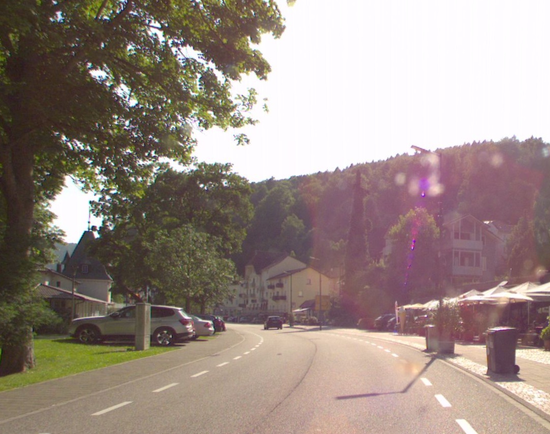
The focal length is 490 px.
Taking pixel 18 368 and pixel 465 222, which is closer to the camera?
pixel 18 368

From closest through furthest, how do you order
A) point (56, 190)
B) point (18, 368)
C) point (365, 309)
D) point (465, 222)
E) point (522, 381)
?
point (522, 381)
point (18, 368)
point (56, 190)
point (365, 309)
point (465, 222)

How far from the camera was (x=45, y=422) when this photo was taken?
7.49 m

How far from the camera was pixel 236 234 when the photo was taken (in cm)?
6208

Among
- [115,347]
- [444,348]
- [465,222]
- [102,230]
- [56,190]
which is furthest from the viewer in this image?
[102,230]

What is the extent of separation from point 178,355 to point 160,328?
434 cm

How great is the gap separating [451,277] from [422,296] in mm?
10050

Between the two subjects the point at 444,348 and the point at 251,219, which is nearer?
the point at 444,348

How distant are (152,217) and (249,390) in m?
50.0

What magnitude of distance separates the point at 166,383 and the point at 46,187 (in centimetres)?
933

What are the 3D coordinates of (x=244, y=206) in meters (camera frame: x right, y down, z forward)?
(-2.89, -1.01, 61.85)

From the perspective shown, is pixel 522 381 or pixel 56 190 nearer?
pixel 522 381

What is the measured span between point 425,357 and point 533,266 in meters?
42.2

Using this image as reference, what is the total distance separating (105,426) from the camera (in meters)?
6.87

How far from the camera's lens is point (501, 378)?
360 inches

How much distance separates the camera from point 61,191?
59.1 feet

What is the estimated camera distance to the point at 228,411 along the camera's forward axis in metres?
7.39

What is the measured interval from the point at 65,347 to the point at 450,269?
46868 mm

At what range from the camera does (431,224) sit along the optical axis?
55038 millimetres

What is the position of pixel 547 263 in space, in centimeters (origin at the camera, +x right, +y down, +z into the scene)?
(2885, 437, 4724)

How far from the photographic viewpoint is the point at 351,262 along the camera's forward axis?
68.6 meters

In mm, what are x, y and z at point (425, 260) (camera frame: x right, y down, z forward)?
(17362, 4728, 54187)

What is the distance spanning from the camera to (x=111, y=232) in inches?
2853
